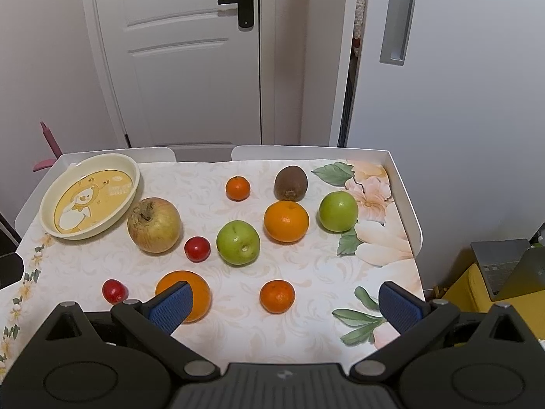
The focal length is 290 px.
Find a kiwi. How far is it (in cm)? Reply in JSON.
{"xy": [290, 183], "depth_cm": 41.9}
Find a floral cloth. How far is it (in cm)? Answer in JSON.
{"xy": [241, 327], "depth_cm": 30.1}
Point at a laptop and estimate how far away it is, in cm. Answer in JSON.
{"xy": [521, 268], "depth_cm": 53.8}
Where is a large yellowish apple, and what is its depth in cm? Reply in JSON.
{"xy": [154, 225], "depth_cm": 32.6}
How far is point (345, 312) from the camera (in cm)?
31.5
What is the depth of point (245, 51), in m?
1.10
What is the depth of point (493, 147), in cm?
54.3
